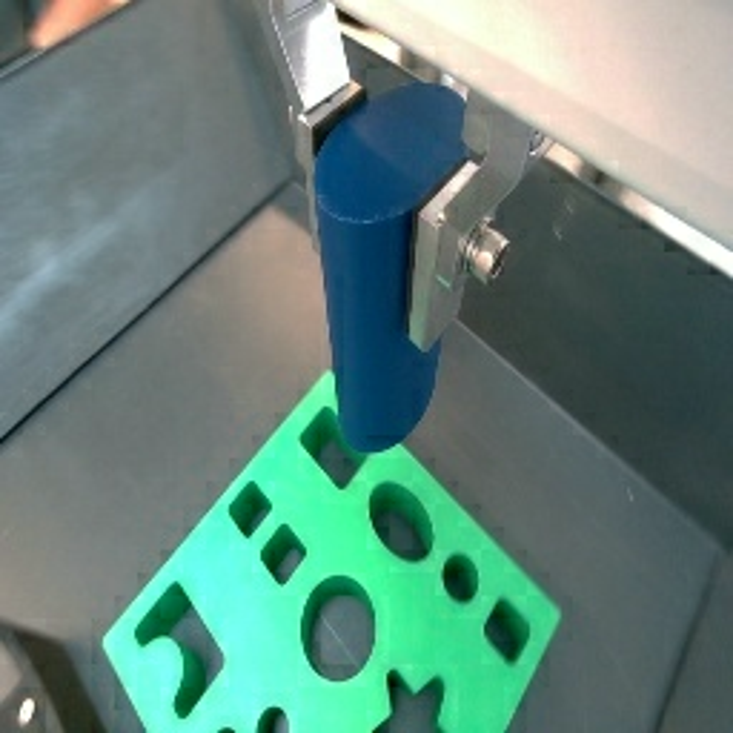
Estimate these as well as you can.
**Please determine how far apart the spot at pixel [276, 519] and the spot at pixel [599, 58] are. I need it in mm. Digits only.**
322

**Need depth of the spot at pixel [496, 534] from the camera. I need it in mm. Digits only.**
384

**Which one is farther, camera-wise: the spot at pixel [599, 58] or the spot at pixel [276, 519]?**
spot at pixel [276, 519]

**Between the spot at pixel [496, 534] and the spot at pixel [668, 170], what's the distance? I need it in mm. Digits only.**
355

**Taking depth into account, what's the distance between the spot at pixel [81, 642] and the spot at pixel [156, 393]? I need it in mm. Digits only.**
175

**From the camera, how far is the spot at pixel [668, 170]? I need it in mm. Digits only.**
63

